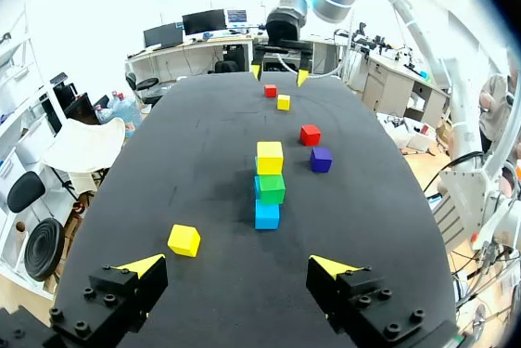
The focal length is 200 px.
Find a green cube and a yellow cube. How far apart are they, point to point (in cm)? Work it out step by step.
Green cube: pixel (271, 183), depth ≈ 23.8 cm
Yellow cube: pixel (184, 238), depth ≈ 23.2 cm
Gap across the image ≈ 12.7 cm
Depth gap = 23.8 - 23.2 = 0.6 cm
Total distance = √(gap across the image² + depth gap²) = √(12.7² + 0.6²) = 12.7 cm
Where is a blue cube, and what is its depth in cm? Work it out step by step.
Location: (267, 212)
Edges: (255, 214), (279, 214)
Span in the image = 279 - 255 = 24 px
Real span ≈ 3.1 cm
Depth = focal length × real span / span in the image = 200 × 3.1 / 24 = 25.8 cm
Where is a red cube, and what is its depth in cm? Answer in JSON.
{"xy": [311, 134], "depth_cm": 35.1}
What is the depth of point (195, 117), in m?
0.479
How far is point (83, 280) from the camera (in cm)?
21.5
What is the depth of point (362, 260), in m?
0.214
